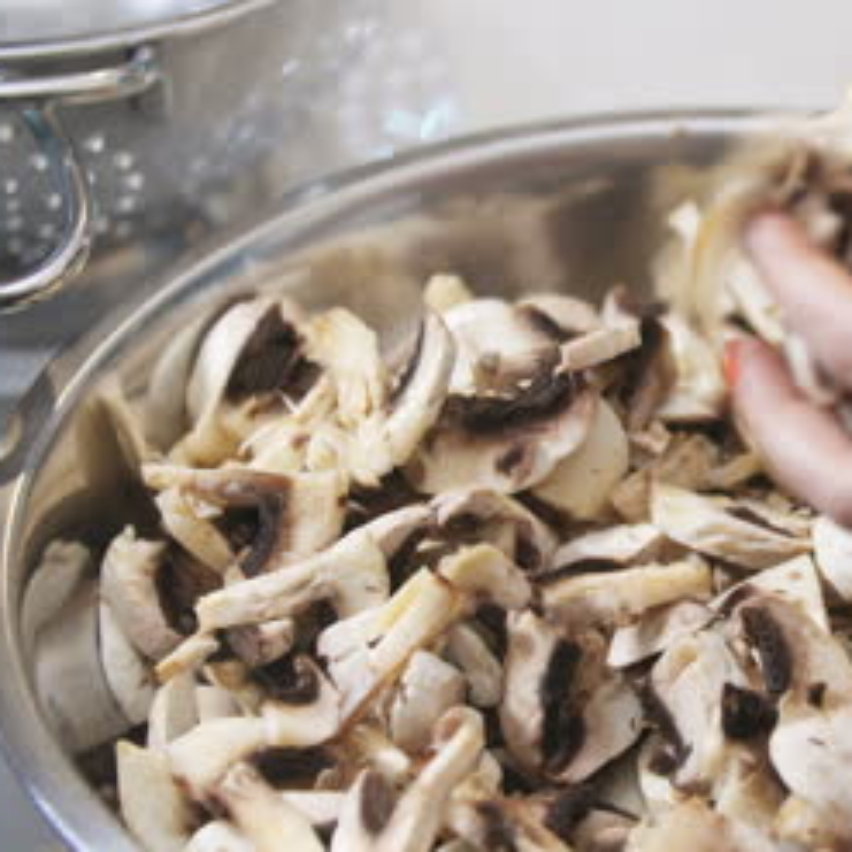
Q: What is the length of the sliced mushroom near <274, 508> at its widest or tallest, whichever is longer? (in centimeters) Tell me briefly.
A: About 4.2 centimetres.
